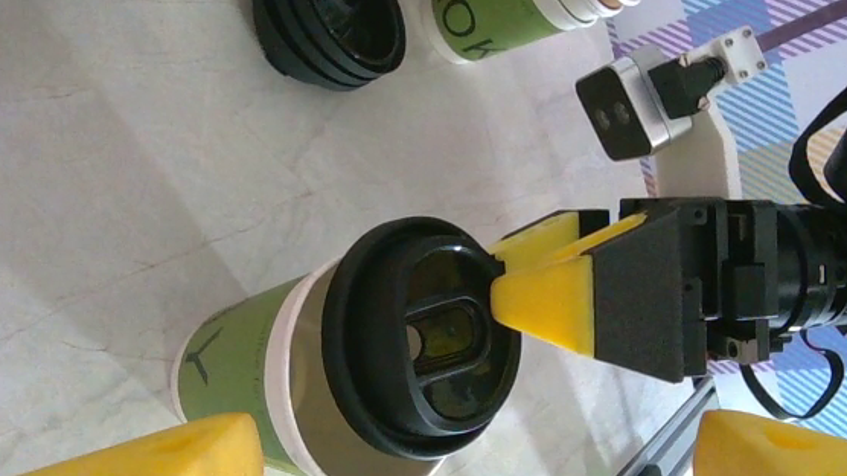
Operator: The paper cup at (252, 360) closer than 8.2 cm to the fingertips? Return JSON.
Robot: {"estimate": false}
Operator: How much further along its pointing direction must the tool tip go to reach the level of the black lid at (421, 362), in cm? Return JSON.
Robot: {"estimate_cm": 9.2}
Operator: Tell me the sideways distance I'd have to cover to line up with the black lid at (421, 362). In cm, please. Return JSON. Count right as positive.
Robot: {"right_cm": -1.7}
